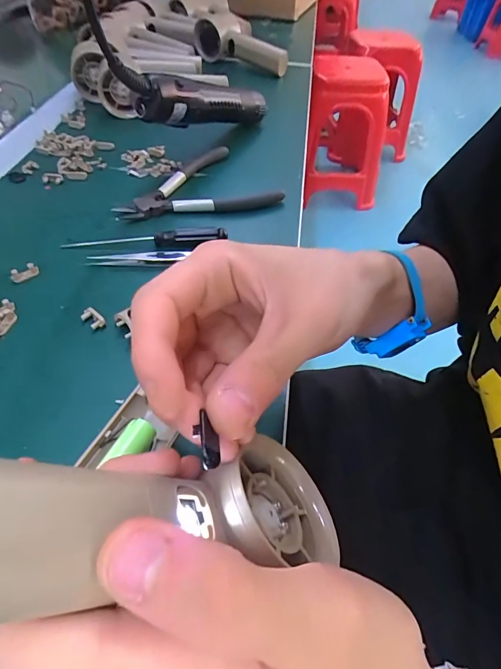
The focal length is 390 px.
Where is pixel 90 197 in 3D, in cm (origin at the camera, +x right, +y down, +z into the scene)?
(-15.1, -12.9, 37.0)

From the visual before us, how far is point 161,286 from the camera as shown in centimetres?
14.3

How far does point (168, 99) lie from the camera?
0.340 meters

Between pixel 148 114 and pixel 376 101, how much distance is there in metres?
1.335

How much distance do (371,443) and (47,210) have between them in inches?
14.18

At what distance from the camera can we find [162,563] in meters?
0.088

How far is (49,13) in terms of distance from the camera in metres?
0.740

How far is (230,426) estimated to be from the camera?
0.430 ft

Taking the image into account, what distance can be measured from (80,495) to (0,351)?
197 millimetres

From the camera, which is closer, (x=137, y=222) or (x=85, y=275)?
(x=85, y=275)

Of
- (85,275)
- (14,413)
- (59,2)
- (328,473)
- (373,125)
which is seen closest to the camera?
(14,413)

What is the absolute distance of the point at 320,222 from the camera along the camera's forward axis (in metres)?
1.802

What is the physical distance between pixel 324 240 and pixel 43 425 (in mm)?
1826

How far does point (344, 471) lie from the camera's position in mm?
337

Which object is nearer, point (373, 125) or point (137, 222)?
point (137, 222)

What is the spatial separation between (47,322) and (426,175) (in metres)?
2.272

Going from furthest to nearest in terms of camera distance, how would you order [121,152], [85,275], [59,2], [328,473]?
1. [59,2]
2. [121,152]
3. [328,473]
4. [85,275]

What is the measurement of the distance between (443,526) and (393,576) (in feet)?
0.181

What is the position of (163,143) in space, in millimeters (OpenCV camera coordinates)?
(-98, -214, 438)

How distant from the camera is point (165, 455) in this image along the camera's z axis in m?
0.136

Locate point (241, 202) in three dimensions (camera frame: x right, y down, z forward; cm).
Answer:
(-0.8, -12.4, 36.5)

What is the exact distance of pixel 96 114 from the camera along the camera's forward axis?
49.9cm

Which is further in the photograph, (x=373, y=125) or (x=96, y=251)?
(x=373, y=125)
